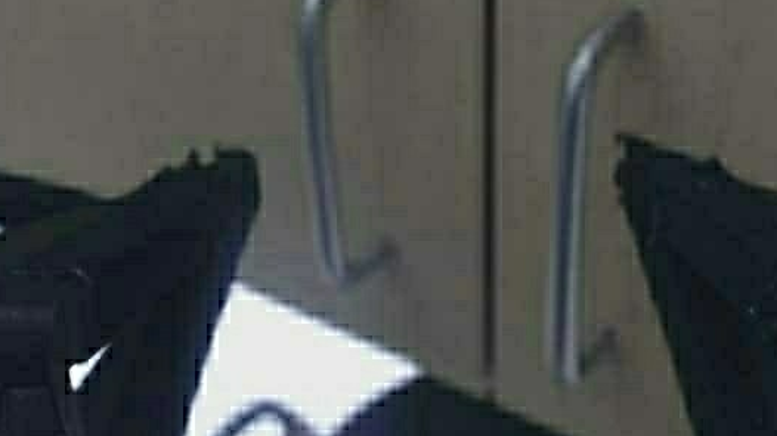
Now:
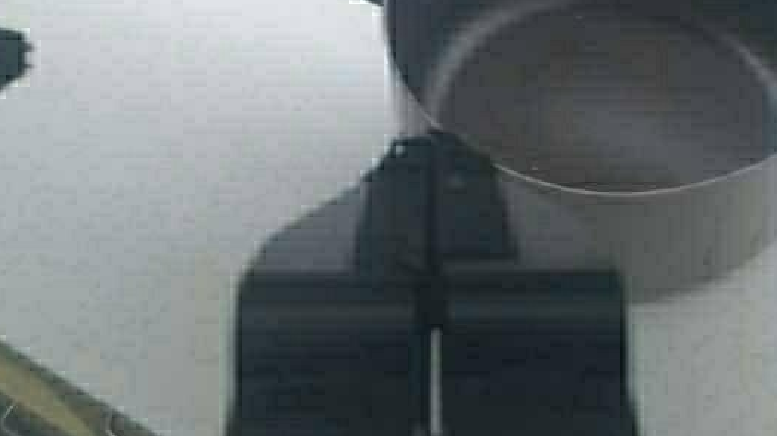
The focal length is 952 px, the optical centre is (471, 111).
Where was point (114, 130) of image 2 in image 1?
out of view
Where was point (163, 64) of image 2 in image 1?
out of view
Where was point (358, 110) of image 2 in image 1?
out of view
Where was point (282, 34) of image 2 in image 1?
out of view
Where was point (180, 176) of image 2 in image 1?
out of view
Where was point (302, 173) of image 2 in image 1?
out of view
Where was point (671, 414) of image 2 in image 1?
out of view
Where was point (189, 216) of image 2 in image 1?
out of view
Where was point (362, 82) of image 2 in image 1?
out of view
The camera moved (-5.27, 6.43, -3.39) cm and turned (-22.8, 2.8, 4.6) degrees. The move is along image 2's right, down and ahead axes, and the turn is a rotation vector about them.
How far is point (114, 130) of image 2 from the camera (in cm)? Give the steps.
Same point in image 1: out of view, so can't triangulate
Depth by eye ≈ 62.3 cm
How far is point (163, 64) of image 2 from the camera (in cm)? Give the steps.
Same point in image 1: out of view, so can't triangulate
Depth by eye ≈ 65.8 cm
